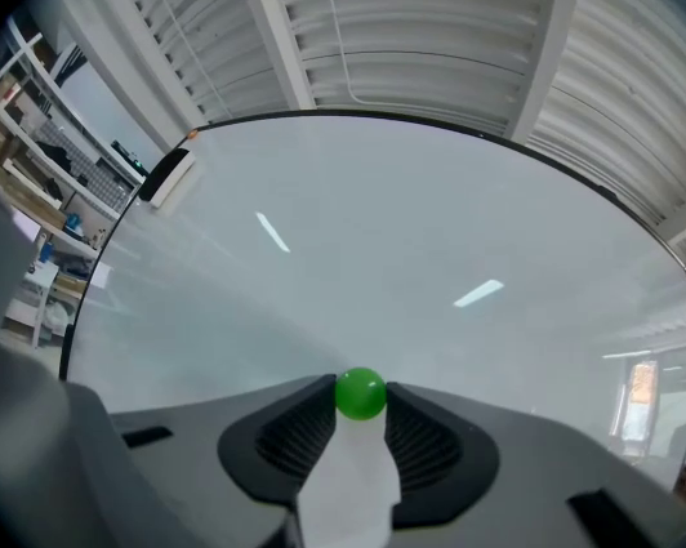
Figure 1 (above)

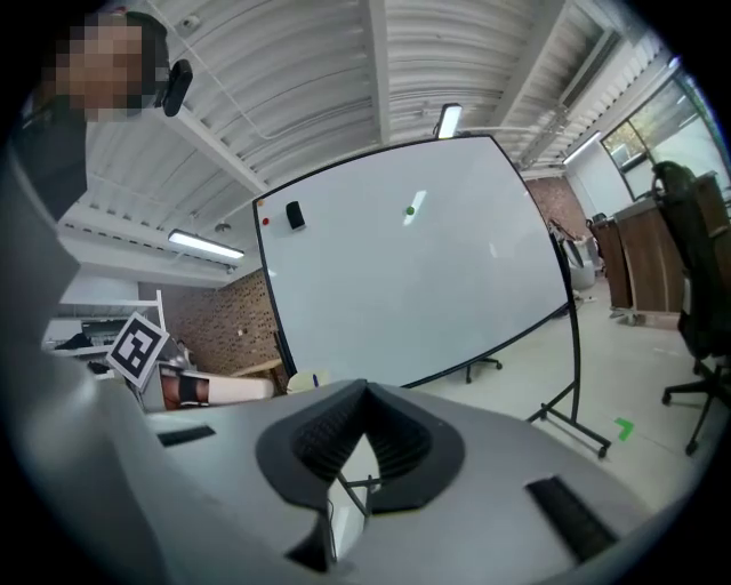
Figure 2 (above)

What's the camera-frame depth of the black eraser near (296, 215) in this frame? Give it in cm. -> The black eraser near (296, 215) sits 59.2 cm from the camera.
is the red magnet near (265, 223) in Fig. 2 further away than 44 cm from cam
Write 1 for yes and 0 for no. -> 1
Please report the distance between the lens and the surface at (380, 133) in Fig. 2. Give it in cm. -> In camera coordinates, the surface at (380, 133) in Fig. 2 has a depth of 143.6 cm.
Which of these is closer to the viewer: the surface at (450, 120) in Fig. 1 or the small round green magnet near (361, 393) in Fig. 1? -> Of the two, the surface at (450, 120) in Fig. 1 and the small round green magnet near (361, 393) in Fig. 1, the one nearest the camera is the small round green magnet near (361, 393) in Fig. 1.
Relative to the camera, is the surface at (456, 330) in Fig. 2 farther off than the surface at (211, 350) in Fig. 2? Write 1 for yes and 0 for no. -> 0
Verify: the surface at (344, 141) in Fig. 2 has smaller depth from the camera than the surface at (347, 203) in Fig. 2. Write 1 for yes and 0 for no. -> 0
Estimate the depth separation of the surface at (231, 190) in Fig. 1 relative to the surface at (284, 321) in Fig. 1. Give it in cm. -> Relative to the surface at (284, 321) in Fig. 1, the surface at (231, 190) in Fig. 1 is further back by 7.7 cm.
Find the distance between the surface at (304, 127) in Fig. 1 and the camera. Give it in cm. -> Seen from the camera, the surface at (304, 127) in Fig. 1 lies at a depth of 25.5 cm.
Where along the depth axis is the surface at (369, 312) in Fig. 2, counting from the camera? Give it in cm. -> Seen from the camera, the surface at (369, 312) in Fig. 2 lies at a depth of 57.5 cm.
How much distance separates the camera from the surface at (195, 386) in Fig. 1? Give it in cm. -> The camera sees the surface at (195, 386) in Fig. 1 at a depth of 13.8 cm.
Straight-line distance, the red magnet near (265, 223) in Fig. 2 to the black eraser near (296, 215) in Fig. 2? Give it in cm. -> The distance from the red magnet near (265, 223) in Fig. 2 to the black eraser near (296, 215) in Fig. 2 is 16.1 cm.
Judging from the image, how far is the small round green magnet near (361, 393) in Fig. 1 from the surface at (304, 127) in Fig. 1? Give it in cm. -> The 3D distance between the small round green magnet near (361, 393) in Fig. 1 and the surface at (304, 127) in Fig. 1 comes to 33.5 cm.
